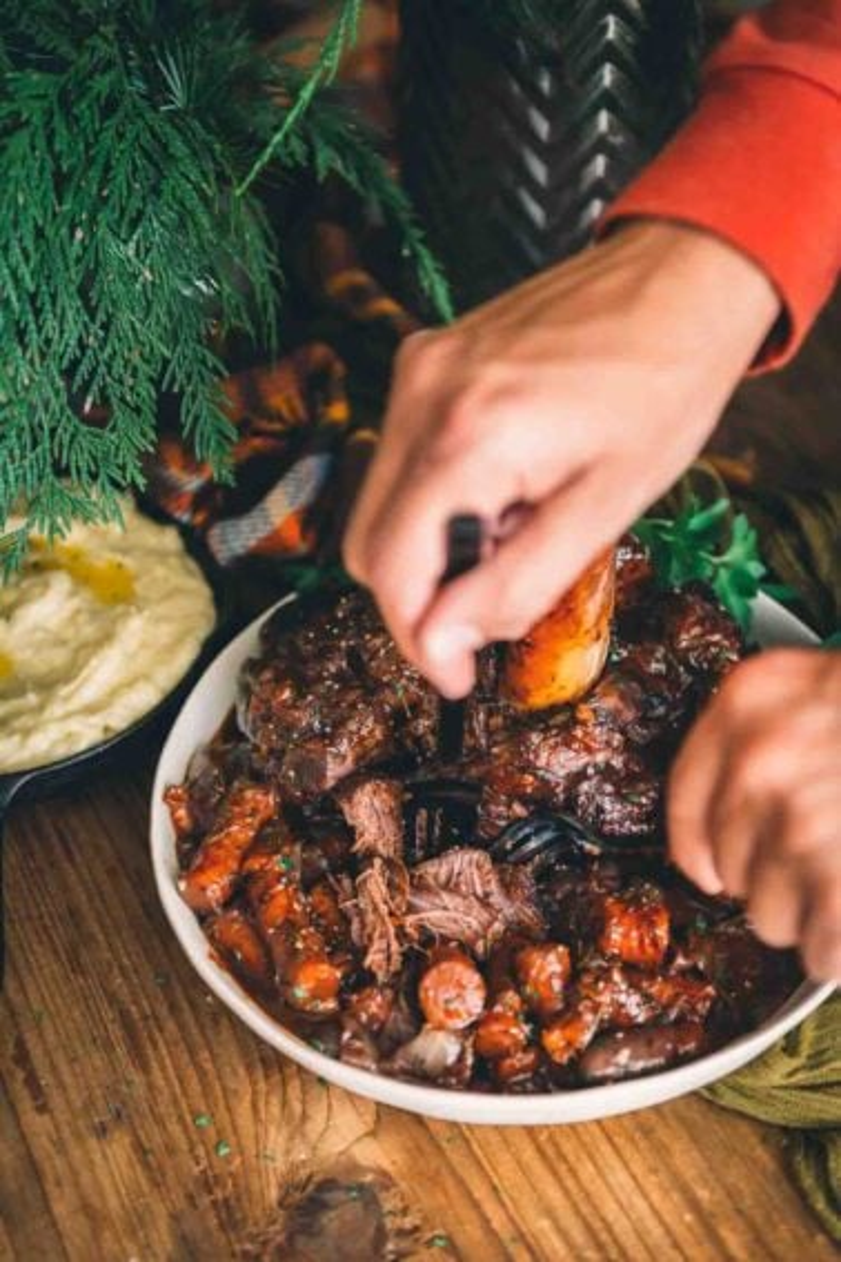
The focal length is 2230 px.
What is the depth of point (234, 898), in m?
0.90
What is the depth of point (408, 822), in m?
0.90
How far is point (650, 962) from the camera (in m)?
0.85
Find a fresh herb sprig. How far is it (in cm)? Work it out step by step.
Pixel: (708, 553)
Edge pixels: (646, 517), (759, 586)
Size in pixels = sqrt((759 - 646)^2 + (586 - 517)^2) = 132 px
Actual size: about 6.0 cm
Distance from the camera = focal length * actual size / size in pixels = 2230 * 6.0 / 132 = 101.4 cm
